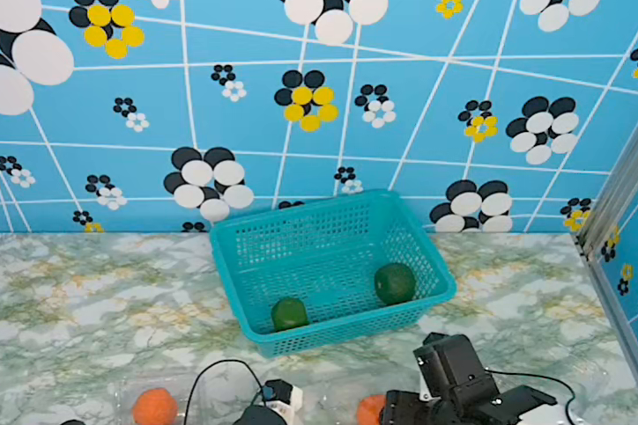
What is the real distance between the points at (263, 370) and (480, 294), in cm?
41.8
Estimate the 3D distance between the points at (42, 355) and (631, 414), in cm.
93.1
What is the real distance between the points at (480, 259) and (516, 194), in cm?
13.6
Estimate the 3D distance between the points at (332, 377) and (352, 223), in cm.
29.9
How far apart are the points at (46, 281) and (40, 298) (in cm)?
4.3
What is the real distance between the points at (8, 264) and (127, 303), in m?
0.251
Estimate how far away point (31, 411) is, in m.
1.002
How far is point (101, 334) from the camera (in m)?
1.094
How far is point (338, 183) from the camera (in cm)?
118.5
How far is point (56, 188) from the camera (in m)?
1.183
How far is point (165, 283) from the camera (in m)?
1.166
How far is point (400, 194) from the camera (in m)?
1.173
